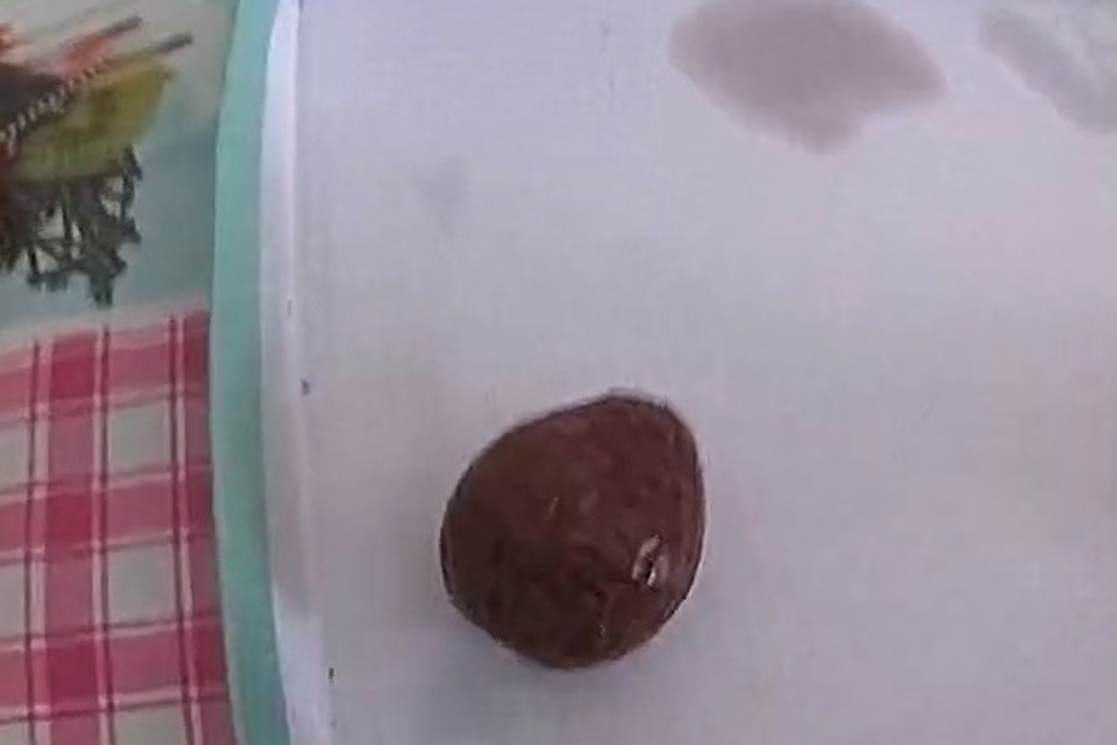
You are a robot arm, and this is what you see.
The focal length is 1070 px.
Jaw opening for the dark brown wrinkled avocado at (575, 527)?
38 millimetres
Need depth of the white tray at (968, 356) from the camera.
196 millimetres
